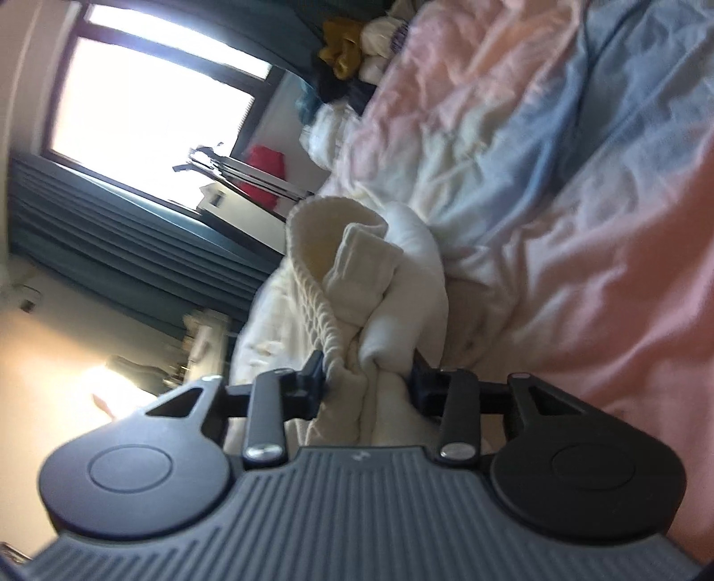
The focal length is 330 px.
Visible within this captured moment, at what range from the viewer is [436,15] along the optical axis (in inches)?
15.69

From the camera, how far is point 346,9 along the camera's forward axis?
3.681ft

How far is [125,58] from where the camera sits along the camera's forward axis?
47.56 inches

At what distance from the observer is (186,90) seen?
4.688 ft

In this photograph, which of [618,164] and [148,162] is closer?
[618,164]

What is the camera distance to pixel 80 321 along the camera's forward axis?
5.300 feet

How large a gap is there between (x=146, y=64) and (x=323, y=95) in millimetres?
1196

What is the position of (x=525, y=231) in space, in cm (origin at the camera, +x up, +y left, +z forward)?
(3.1, -10.5, 19.7)

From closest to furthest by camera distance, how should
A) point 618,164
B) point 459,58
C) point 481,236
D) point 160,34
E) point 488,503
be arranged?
point 488,503
point 618,164
point 481,236
point 459,58
point 160,34

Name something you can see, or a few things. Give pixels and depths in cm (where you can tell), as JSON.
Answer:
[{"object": "cream garment", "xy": [357, 267], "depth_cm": 14.2}, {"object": "bright window", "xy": [147, 103]}, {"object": "bed", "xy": [602, 223], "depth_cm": 14.7}]

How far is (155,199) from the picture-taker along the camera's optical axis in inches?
66.59

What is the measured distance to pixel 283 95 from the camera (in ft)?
4.65

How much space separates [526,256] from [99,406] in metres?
2.09

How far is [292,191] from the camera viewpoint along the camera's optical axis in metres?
1.38

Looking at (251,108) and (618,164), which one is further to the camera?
(251,108)

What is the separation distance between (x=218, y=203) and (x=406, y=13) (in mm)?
893

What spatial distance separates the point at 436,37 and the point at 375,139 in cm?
18.9

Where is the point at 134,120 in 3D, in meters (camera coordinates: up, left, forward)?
(0.922, 1.335, 1.439)
